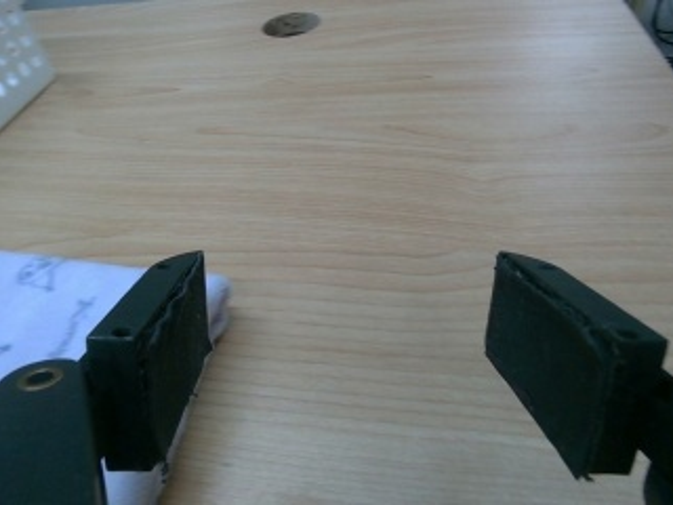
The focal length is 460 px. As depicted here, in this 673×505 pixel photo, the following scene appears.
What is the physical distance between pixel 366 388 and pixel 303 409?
0.023 metres

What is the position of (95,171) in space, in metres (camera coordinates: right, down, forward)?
(-0.143, -0.048, 0.262)

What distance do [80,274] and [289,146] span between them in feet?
0.433

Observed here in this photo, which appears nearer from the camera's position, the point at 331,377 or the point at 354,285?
the point at 331,377

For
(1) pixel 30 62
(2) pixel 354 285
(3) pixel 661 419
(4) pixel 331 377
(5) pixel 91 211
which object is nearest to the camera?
(3) pixel 661 419

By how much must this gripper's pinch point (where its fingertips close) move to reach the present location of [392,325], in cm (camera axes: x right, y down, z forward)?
(1.9, 2.1, 6.2)

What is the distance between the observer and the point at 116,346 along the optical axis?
0.065m

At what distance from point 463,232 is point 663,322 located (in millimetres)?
77

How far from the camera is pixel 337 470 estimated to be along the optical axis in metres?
0.142

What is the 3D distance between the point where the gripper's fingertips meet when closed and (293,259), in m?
0.091

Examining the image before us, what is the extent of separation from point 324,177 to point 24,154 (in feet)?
0.669

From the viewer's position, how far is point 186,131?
282mm

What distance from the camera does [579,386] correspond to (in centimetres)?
7.4

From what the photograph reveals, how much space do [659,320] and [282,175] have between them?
0.173 metres

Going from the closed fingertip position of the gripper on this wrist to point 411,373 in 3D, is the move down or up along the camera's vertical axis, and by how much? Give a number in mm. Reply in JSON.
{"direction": "down", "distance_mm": 36}

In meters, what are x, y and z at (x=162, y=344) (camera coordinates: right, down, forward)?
(-0.028, 0.015, 0.073)

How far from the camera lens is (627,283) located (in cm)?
17.9

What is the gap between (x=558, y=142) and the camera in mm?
240

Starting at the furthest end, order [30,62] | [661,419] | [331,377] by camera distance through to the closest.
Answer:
[30,62]
[331,377]
[661,419]

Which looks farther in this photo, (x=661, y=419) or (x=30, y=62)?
(x=30, y=62)

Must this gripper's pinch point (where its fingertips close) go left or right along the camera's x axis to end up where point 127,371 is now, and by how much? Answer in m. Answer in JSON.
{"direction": "left", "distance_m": 0.033}

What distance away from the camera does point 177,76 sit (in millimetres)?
335

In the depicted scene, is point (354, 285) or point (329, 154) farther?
point (329, 154)

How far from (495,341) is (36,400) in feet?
0.274

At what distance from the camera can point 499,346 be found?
0.319ft

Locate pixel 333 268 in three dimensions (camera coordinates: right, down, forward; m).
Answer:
(-0.002, 0.007, 0.196)

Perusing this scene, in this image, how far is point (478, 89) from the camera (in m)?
0.280
